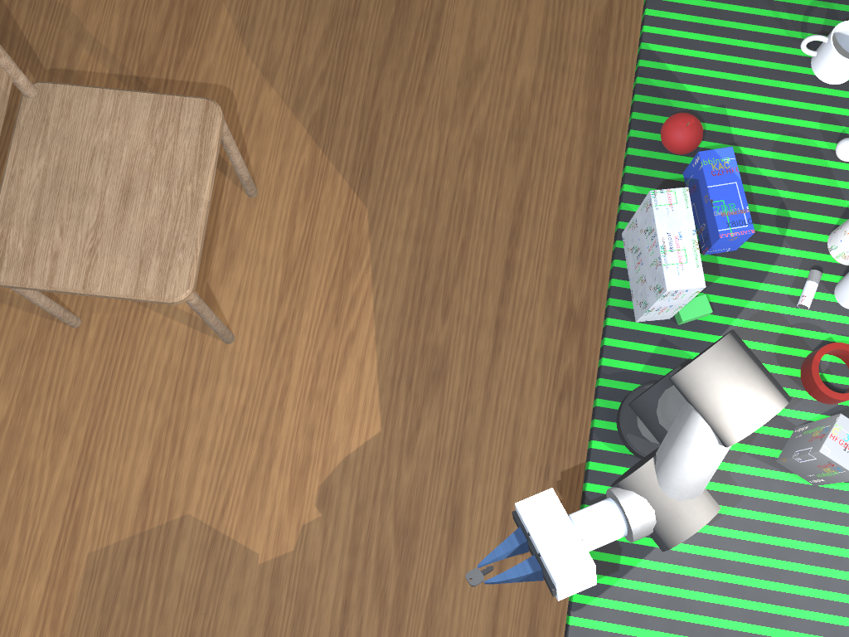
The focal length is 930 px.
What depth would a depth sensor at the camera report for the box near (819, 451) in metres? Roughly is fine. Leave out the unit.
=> 1.4
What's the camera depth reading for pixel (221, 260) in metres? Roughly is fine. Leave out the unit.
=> 2.3
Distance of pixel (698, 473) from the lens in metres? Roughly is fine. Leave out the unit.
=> 1.2
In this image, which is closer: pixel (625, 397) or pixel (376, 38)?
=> pixel (625, 397)
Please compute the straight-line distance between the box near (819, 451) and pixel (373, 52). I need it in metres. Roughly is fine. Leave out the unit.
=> 1.6
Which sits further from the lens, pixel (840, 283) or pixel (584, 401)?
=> pixel (584, 401)
